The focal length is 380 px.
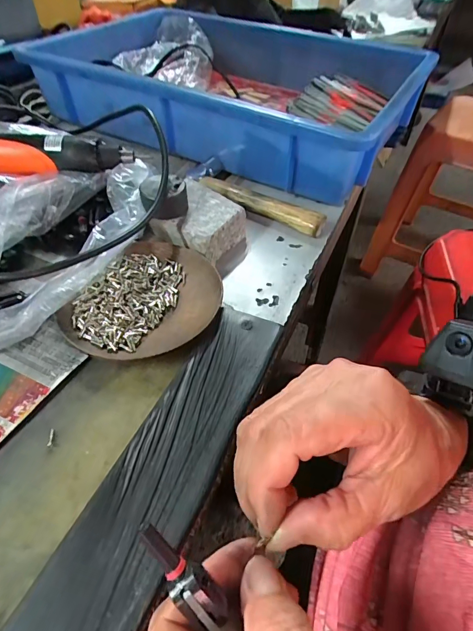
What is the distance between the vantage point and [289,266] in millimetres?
327

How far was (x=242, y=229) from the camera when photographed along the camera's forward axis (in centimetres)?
34.3

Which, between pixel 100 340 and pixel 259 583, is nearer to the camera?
pixel 259 583

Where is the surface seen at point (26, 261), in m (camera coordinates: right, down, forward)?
(-0.174, -0.044, 0.322)

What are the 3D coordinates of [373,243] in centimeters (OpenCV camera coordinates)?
(47.7, -24.7, 132.4)

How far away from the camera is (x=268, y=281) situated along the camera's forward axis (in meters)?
0.314

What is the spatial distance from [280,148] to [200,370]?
239 mm

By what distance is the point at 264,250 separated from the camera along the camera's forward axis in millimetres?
345

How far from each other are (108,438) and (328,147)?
289mm

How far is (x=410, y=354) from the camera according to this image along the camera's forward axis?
0.888m

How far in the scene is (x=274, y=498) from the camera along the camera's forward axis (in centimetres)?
14.1

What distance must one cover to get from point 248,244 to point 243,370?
0.149m

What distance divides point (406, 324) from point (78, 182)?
0.710 metres

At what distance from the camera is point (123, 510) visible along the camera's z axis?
0.186 m

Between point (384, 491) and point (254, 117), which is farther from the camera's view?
point (254, 117)

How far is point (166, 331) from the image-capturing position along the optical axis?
0.263 m

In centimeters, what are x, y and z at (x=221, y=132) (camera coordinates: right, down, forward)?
(-1.5, -18.5, 39.3)

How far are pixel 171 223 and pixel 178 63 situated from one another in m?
0.408

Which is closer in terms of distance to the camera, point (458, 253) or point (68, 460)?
point (68, 460)

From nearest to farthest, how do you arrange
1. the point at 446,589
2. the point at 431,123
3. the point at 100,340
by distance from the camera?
the point at 446,589
the point at 100,340
the point at 431,123

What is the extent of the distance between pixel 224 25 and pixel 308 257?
47.8 centimetres

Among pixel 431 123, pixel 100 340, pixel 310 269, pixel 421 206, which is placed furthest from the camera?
pixel 421 206

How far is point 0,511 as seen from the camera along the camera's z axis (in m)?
0.193
